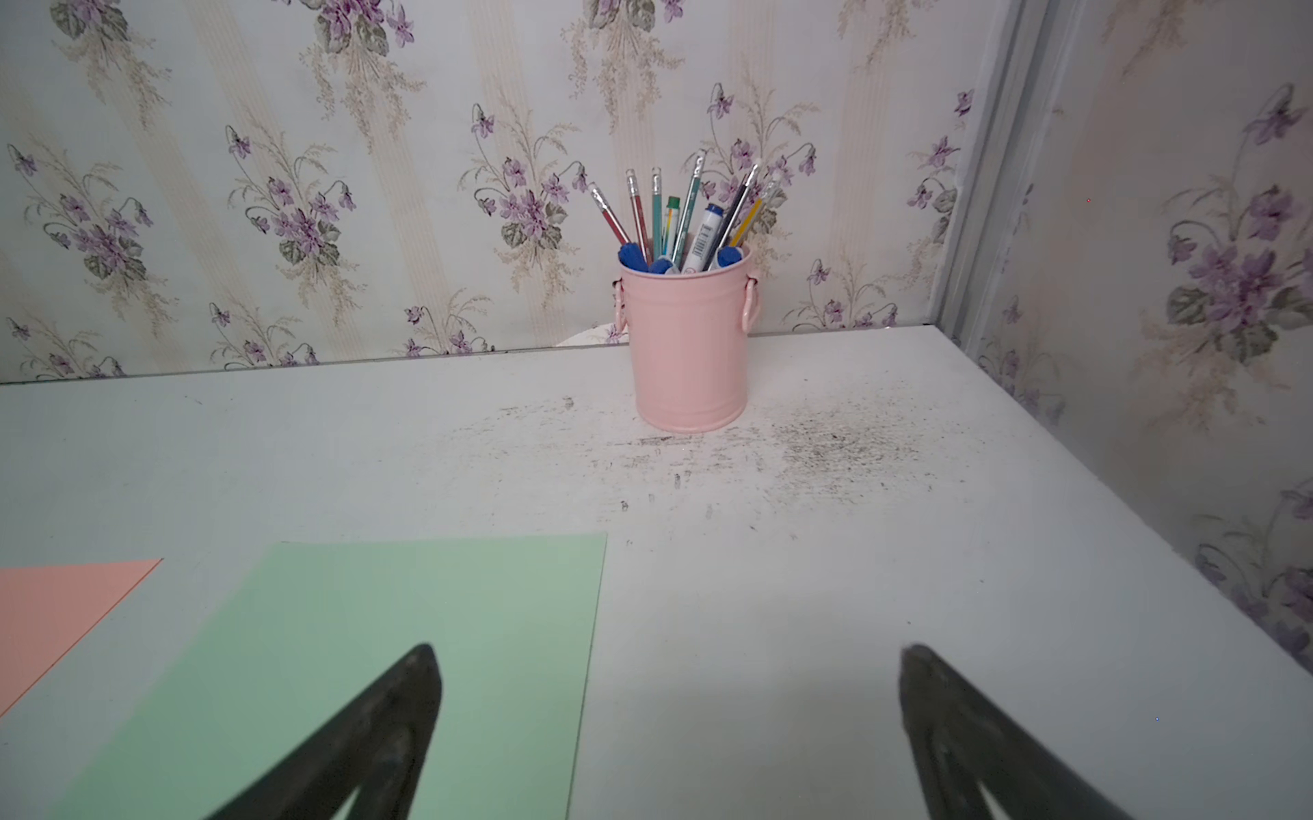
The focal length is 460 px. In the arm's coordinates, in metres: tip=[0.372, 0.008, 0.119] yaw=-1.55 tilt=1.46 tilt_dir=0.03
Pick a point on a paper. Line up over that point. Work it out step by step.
Paper: pixel (330, 610)
Going straight down, the gripper lands: below the picture
Gap right in the picture ≈ -0.189 m
Gap up in the picture ≈ 0.098 m
Picture right, in the arm's axes = (cos(yaw), sin(yaw)) = (cos(-1.55), sin(-1.55)) = (0.021, -1.000)
Picture up, in the arm's axes = (-sin(yaw), cos(yaw)) = (1.000, 0.021)
Move = gap right × picture right + gap up × picture up = -0.189 × (0.021, -1.000) + 0.098 × (1.000, 0.021) = (0.094, 0.191) m
New position = tip + move = (0.372, 0.008) + (0.094, 0.191) = (0.466, 0.199) m
Length of the move = √(0.094² + 0.191²) = 0.213 m
Already lined up (within 0.02 m)? 0.213 ≥ 0.02, so no
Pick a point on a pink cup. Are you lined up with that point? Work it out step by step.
Pink cup: pixel (690, 314)
Going straight down, the gripper lands: below the picture
Gap right in the picture ≈ 0.015 m
Gap up in the picture ≈ 0.246 m
Picture right, in the arm's axes = (cos(yaw), sin(yaw)) = (cos(-1.55), sin(-1.55)) = (0.021, -1.000)
Picture up, in the arm's axes = (-sin(yaw), cos(yaw)) = (1.000, 0.021)
Move = gap right × picture right + gap up × picture up = 0.015 × (0.021, -1.000) + 0.246 × (1.000, 0.021) = (0.246, -0.010) m
New position = tip + move = (0.372, 0.008) + (0.246, -0.010) = (0.618, -0.002) m
Length of the move = √(0.246² + (-0.010)²) = 0.246 m
Lined up (within 0.02 m)? 0.246 ≥ 0.02, so no
